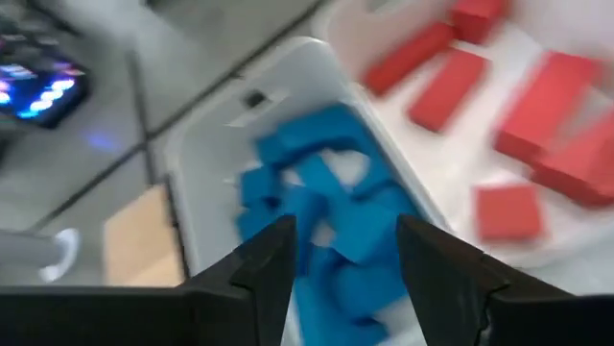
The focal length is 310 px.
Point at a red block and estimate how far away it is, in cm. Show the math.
Location: (459, 76)
Edge pixels: (420, 125), (474, 55)
Size in pixels = √((474 - 420)² + (125 - 55)²) = 88 px
Physical size ≈ 6.4 cm
Distance from the camera = focal length × physical size / size in pixels = 310 × 6.4 / 88 = 22.5 cm
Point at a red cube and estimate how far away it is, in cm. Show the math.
Location: (508, 210)
Edge pixels: (507, 186), (511, 239)
Size in pixels = √((511 - 507)² + (239 - 186)²) = 53 px
Physical size ≈ 2.9 cm
Distance from the camera = focal length × physical size / size in pixels = 310 × 2.9 / 53 = 17.0 cm
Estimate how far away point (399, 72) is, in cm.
24.9
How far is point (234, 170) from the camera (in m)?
0.28
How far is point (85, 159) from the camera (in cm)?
206.2
